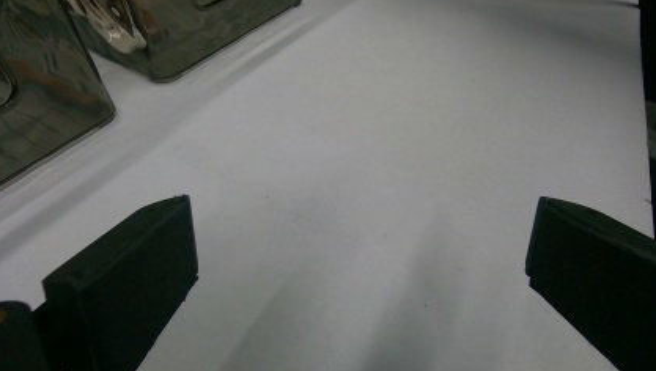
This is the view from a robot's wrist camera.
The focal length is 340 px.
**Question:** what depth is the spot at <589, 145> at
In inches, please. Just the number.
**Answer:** 7.9

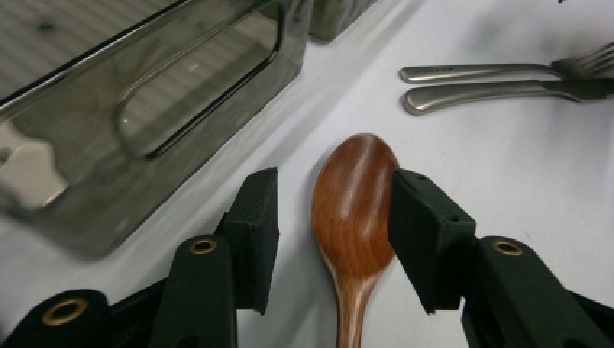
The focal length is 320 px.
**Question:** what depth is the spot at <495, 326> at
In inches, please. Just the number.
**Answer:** 2.4

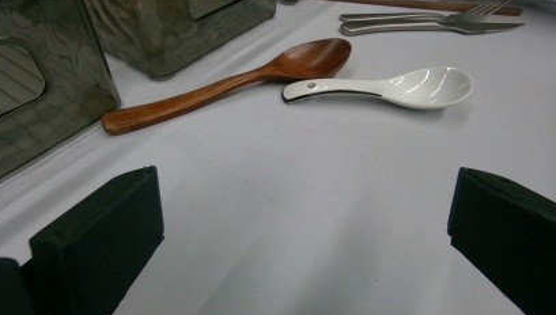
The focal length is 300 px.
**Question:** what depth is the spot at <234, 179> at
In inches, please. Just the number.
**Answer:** 6.4

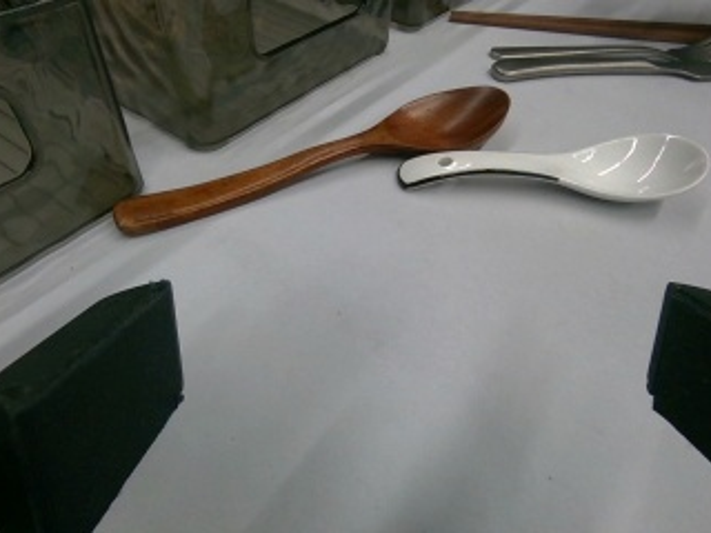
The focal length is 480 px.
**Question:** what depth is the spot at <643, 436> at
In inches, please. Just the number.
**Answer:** 5.6

